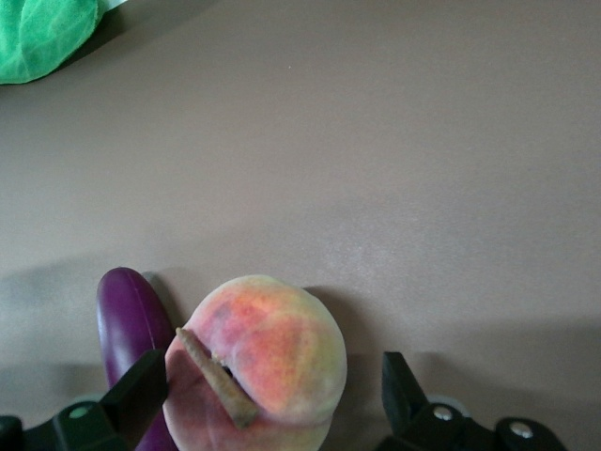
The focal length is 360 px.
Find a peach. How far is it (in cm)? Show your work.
Location: (259, 326)
Opposite edges: (166, 363), (346, 363)
Size in pixels = 346 - 166 = 180 px
Real size: about 7.4 cm
Distance from the camera = focal length * real size / size in pixels = 360 * 7.4 / 180 = 14.8 cm
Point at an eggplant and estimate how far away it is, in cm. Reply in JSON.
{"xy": [134, 324], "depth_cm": 20.4}
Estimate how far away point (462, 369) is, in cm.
15.8
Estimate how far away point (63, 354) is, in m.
0.270
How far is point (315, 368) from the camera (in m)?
0.130
